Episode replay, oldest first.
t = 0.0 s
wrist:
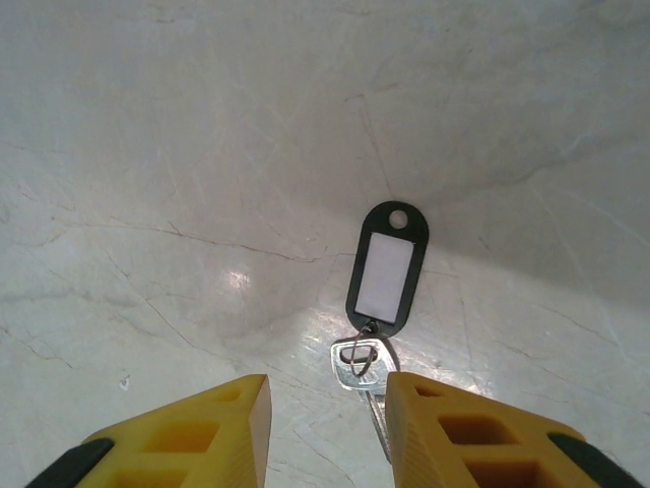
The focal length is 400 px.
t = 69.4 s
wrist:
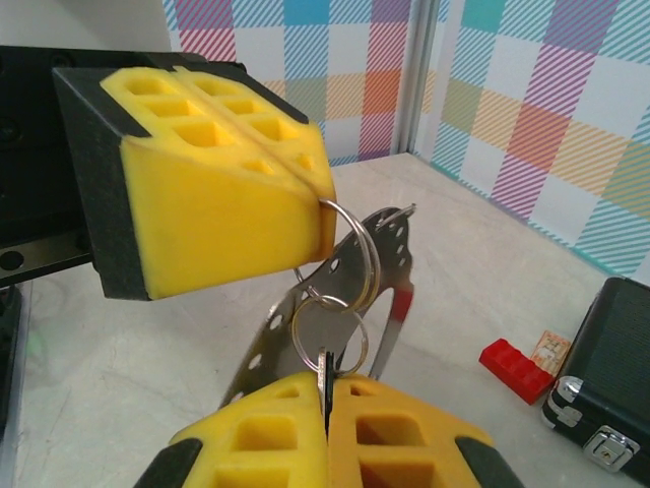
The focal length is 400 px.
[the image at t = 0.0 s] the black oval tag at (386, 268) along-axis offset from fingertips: 5.1 centimetres
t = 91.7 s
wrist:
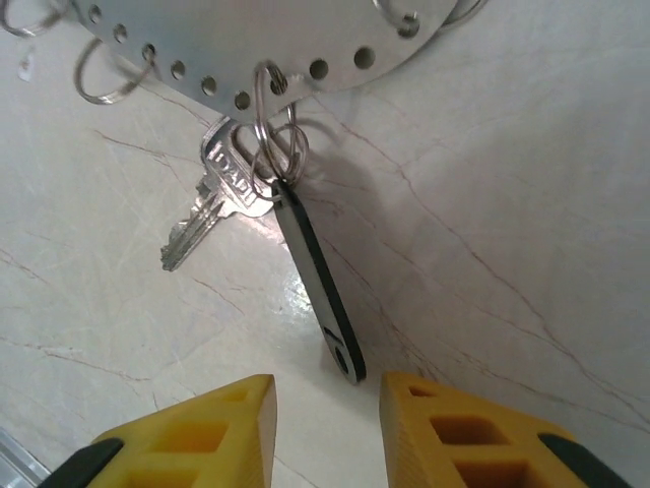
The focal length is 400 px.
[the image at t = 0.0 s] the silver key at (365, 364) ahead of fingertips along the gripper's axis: 4.5 centimetres
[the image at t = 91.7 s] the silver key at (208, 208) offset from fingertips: 3.1 centimetres left, 3.4 centimetres up and 3.2 centimetres forward
